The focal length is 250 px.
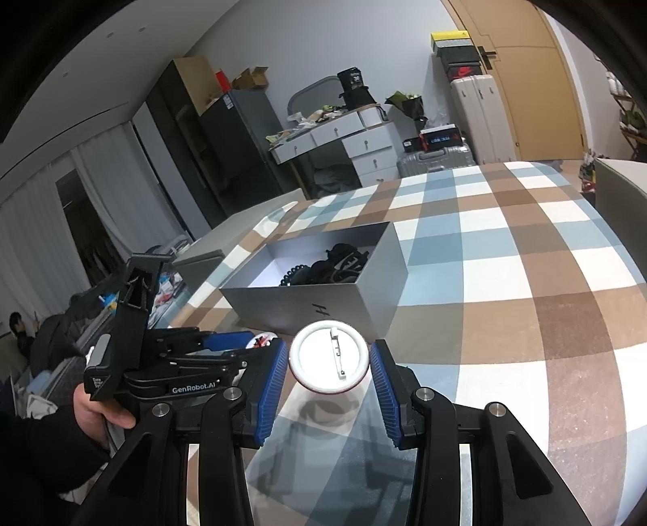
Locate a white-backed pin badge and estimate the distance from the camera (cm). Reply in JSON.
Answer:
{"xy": [328, 356], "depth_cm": 12.3}

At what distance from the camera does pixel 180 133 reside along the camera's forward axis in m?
2.023

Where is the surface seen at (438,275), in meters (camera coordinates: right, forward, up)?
(0.109, 0.233, 0.006)

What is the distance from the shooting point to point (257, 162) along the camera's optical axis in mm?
1901

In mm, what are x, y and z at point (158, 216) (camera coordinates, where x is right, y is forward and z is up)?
(-2327, 2731, 885)

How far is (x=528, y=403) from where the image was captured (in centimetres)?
10.0

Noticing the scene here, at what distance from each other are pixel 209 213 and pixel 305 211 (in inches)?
99.61

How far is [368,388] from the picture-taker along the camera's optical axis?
0.167 metres

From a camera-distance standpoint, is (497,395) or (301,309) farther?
(301,309)

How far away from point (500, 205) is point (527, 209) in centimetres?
4.5

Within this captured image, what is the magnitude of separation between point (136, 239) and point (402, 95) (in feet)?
10.950

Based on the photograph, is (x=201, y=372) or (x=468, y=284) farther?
(x=468, y=284)

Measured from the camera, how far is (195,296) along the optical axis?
0.456m

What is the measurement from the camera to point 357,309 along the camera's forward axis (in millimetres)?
178

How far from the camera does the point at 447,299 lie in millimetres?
202

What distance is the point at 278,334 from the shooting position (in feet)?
0.871

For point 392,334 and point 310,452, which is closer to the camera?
point 310,452

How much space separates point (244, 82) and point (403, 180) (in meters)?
2.235
